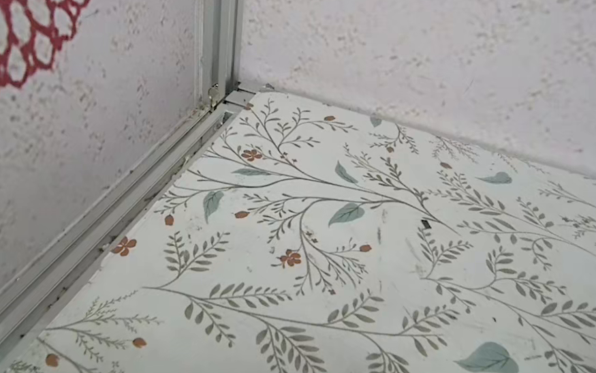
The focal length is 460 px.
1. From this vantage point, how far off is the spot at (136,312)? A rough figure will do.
Somewhere near 0.24 m.
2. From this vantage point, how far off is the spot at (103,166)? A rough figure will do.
Somewhere near 0.36 m.
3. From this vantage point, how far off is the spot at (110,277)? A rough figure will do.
Somewhere near 0.25 m.
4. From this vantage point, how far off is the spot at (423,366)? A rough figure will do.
Somewhere near 0.25 m.
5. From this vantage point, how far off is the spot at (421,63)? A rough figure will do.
Somewhere near 0.44 m.
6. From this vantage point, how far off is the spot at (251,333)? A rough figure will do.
Somewhere near 0.24 m.
